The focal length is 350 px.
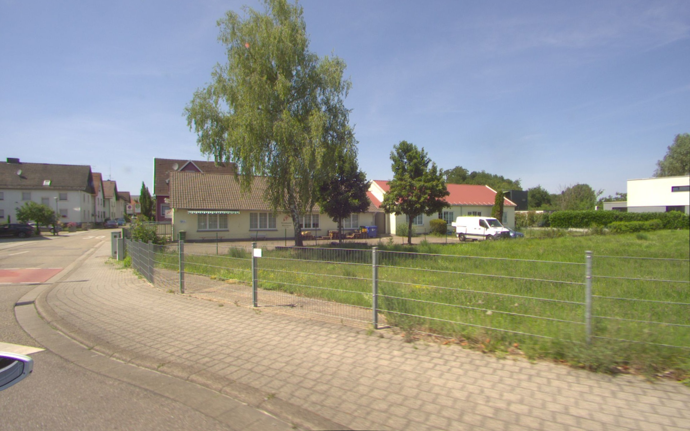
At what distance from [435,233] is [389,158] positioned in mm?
16373

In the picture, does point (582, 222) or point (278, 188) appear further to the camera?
point (582, 222)

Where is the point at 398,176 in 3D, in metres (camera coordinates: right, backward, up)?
(4.16, -27.86, 3.47)

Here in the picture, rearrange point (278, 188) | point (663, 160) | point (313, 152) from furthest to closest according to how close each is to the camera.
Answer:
point (663, 160) → point (278, 188) → point (313, 152)

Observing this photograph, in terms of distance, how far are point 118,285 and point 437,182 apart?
22.6 m

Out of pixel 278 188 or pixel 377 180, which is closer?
pixel 278 188

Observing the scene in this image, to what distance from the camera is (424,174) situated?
1056 inches

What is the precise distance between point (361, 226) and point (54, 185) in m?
55.5

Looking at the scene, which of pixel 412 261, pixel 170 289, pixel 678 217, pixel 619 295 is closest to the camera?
pixel 170 289

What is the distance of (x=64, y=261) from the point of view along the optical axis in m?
16.6

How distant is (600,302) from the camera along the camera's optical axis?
8444mm

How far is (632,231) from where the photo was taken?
3966 cm

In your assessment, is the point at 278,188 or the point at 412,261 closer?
the point at 412,261

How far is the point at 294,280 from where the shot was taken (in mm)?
9599

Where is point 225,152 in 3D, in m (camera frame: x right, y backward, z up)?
(-6.86, -20.15, 3.84)

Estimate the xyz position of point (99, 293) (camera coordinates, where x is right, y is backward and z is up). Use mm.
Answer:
(-5706, -8167, -1581)

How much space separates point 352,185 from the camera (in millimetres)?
25787

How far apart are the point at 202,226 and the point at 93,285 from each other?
77.7ft

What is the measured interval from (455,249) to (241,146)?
1529 centimetres

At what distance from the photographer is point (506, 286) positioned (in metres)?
11.1

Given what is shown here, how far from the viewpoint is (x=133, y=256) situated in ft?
44.9

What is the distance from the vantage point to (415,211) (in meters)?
27.9

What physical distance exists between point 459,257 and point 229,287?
1367 centimetres
